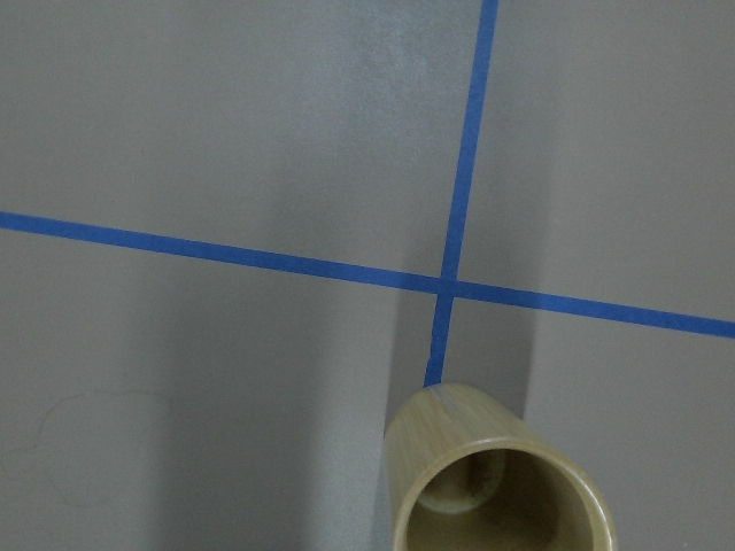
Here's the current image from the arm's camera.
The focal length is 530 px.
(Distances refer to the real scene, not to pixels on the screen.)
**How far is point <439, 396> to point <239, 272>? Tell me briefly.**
Straight line: 5.5 inches.

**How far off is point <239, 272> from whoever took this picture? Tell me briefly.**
12.7 inches.

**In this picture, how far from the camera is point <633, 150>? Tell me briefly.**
13.0 inches or so.

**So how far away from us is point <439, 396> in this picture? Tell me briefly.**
About 11.4 inches.

